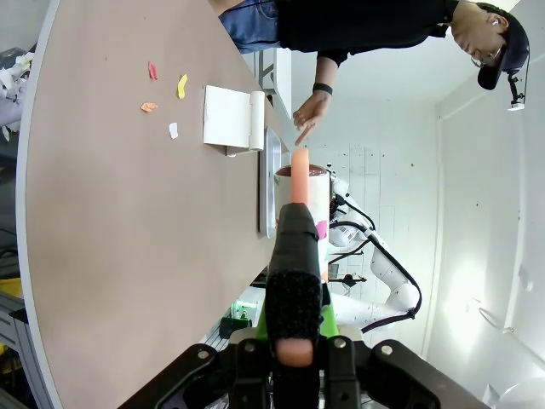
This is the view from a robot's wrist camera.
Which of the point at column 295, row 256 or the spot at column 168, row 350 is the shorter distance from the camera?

The point at column 295, row 256

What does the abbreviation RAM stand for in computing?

Random access memory.

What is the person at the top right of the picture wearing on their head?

The person is wearing a dark cap.

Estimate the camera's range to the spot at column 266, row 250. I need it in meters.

1.1m

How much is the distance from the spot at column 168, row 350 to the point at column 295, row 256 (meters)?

0.4m

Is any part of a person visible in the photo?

Yes, a person is visible.

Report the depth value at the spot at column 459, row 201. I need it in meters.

3.0m

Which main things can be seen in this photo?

A person, a table, small colored pieces, a white folded or boxlike object, a white robot arm and a black gripper.

